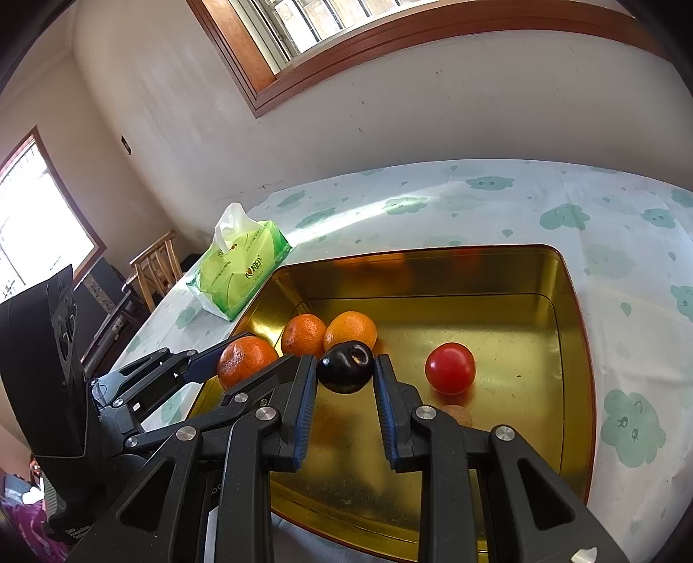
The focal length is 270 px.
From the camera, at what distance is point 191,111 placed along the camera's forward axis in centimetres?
77.9

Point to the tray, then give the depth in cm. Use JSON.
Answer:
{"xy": [559, 312], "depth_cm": 13.3}

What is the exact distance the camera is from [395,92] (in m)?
0.43

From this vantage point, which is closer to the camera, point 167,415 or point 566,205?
point 566,205

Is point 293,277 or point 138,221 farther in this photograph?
point 138,221

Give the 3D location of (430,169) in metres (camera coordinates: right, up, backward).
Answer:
(0.136, 0.201, -0.378)

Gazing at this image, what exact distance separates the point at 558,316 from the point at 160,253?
137.3 cm

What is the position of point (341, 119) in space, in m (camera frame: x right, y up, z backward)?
(-0.008, 0.426, -0.546)

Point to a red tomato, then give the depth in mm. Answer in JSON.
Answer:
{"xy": [449, 368], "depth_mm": 138}

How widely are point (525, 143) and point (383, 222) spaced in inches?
13.61

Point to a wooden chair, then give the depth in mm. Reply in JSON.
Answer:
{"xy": [156, 269], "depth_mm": 1075}

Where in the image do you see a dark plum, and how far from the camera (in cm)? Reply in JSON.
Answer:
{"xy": [345, 366], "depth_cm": 11.1}

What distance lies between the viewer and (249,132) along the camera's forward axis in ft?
2.42

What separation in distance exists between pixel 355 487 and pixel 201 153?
52.69 inches

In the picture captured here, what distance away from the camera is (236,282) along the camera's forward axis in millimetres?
300

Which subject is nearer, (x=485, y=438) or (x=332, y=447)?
(x=485, y=438)

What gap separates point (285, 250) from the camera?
0.36 metres

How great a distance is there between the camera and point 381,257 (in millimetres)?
196

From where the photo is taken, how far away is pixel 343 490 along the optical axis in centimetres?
13.1

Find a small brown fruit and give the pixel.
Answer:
(458, 415)

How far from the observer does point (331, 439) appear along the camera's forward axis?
160 mm

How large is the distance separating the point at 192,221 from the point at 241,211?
1868 millimetres
